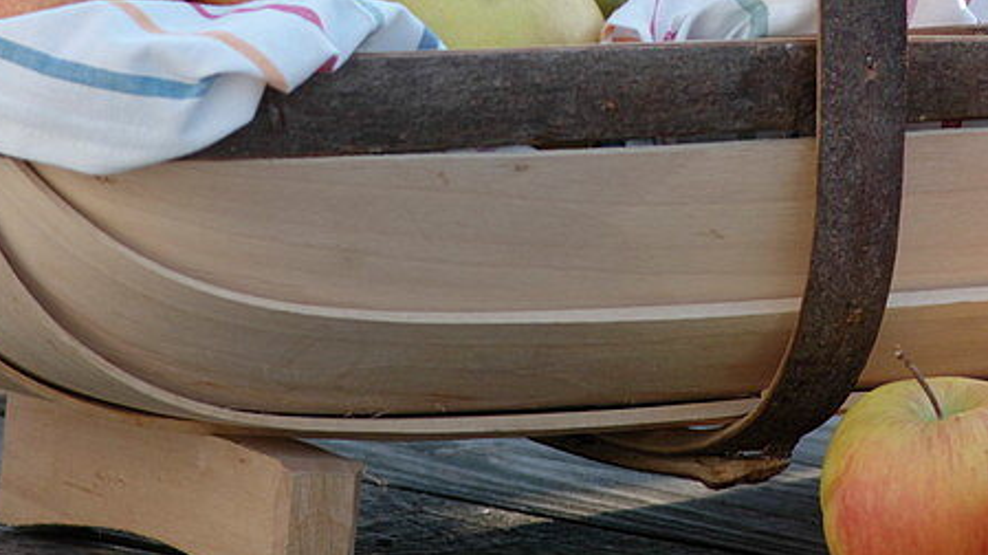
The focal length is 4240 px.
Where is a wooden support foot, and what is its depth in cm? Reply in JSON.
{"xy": [190, 501], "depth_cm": 122.7}
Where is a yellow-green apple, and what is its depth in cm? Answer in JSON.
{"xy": [947, 505], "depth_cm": 115.2}
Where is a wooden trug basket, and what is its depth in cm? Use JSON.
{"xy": [626, 190], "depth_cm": 113.9}
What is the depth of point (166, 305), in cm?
113.9
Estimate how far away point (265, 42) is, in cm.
109.5
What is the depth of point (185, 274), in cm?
113.2
